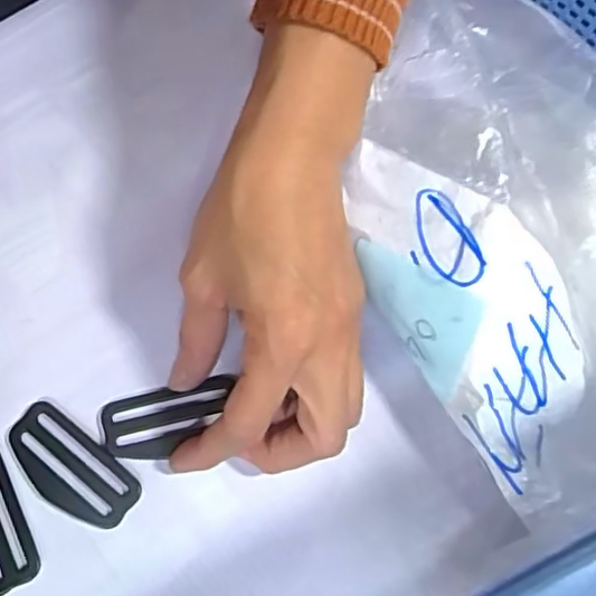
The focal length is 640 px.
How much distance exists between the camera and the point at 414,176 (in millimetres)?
265

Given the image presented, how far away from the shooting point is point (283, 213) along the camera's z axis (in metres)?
0.23

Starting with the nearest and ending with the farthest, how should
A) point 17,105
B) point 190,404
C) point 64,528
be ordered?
point 64,528 → point 190,404 → point 17,105

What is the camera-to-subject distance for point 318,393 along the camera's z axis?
24.2cm

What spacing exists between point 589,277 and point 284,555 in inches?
6.49

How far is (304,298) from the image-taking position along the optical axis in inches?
8.88

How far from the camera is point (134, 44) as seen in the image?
34.4 centimetres

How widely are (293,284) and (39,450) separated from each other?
0.427ft

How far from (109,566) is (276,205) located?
15.5 cm

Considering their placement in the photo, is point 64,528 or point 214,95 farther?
point 214,95

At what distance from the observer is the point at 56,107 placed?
0.32 metres

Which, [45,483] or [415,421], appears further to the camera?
[415,421]

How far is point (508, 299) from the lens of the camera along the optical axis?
25.8 cm

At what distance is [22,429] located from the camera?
0.26 m

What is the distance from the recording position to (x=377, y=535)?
267 mm

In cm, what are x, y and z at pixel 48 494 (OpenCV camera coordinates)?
(-10.1, 8.0, 25.3)

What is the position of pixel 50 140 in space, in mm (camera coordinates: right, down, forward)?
(-127, -81, 314)

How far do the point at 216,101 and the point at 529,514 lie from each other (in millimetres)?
239

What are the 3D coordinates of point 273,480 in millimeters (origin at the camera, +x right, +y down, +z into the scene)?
(-11, 75, 269)

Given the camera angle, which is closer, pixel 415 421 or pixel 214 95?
pixel 415 421

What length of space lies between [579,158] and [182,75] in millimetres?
197

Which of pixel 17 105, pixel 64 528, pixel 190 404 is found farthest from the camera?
pixel 17 105

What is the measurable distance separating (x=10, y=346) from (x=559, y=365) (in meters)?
0.23
